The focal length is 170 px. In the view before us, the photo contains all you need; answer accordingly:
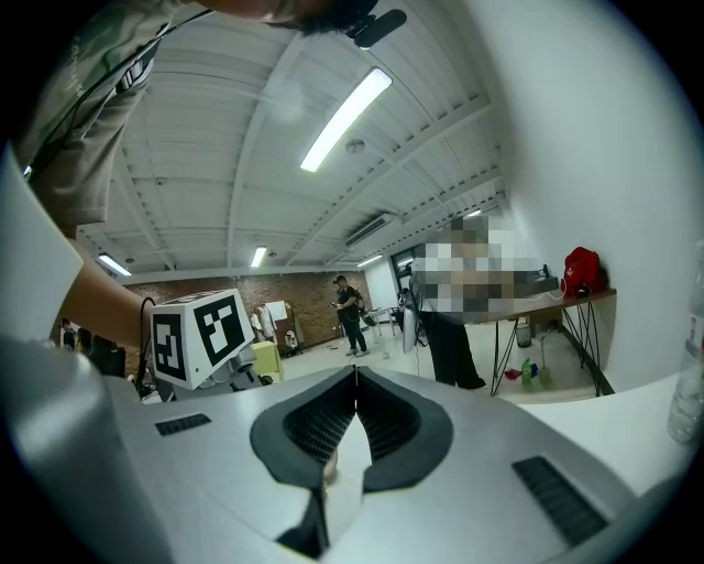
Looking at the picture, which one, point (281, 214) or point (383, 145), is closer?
point (383, 145)

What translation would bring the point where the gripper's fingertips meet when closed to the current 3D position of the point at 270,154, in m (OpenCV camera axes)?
(-1.021, -1.617, 1.437)

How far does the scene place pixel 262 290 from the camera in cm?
439.4

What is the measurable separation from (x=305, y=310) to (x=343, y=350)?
189.2cm

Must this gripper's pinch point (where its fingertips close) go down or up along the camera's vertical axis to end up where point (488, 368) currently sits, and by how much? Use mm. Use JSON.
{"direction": "down", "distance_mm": 854}

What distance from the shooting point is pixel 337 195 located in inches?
105.74

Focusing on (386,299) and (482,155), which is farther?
(386,299)

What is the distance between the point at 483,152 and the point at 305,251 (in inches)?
182.35

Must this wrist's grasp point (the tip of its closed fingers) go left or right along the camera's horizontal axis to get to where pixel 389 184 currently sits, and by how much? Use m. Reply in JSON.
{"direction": "right", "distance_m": 0.597}

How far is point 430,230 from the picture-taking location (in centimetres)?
458.3

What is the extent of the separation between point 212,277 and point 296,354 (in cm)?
313.5

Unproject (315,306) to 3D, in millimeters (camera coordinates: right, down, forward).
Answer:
(-1305, 652, 5143)

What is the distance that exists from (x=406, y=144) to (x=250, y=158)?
1.97 metres

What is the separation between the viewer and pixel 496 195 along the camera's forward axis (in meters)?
3.17

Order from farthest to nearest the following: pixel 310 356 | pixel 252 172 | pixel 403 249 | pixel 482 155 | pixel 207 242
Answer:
1. pixel 403 249
2. pixel 310 356
3. pixel 207 242
4. pixel 482 155
5. pixel 252 172

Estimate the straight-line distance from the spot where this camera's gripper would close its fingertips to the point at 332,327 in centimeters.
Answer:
539.3

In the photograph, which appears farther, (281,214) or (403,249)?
(403,249)

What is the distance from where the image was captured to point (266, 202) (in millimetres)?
2355

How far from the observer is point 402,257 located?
4.88 metres

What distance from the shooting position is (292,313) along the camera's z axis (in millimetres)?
4564

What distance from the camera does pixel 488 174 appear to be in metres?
2.38

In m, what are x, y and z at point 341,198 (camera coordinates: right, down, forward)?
(-0.268, -1.572, 2.783)

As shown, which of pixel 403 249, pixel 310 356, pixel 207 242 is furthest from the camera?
pixel 403 249

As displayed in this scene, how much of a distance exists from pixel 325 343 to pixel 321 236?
3189 mm

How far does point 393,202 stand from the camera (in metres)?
3.22

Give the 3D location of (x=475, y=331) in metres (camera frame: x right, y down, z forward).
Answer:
(2.268, 0.852, 2.716)

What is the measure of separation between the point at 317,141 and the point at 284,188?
1.26m
